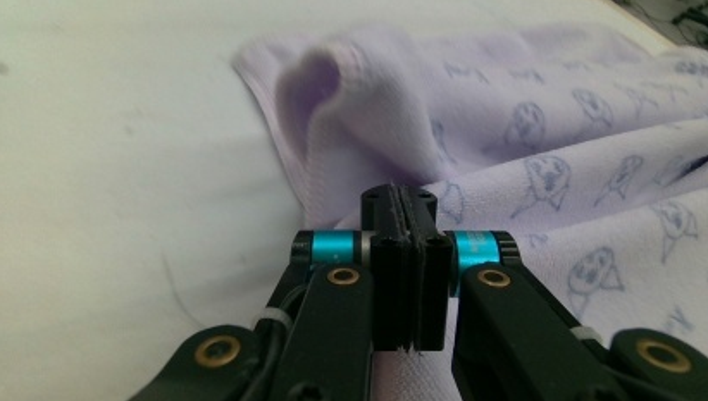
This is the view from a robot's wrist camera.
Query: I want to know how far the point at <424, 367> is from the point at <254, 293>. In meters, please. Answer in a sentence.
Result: The Euclidean distance from the point at <424, 367> to the point at <254, 293> measures 0.056 m.
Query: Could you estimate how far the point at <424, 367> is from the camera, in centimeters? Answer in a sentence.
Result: The distance between the lens and the point at <424, 367> is 9.3 cm.
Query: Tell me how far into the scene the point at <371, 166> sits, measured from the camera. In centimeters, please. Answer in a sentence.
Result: In this image, the depth of the point at <371, 166> is roughly 12.4 cm.
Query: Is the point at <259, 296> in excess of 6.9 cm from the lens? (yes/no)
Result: Yes.
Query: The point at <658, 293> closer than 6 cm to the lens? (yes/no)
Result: No.
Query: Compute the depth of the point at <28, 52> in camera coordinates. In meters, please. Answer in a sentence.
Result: From the viewpoint of this photo, the point at <28, 52> is 0.157 m away.
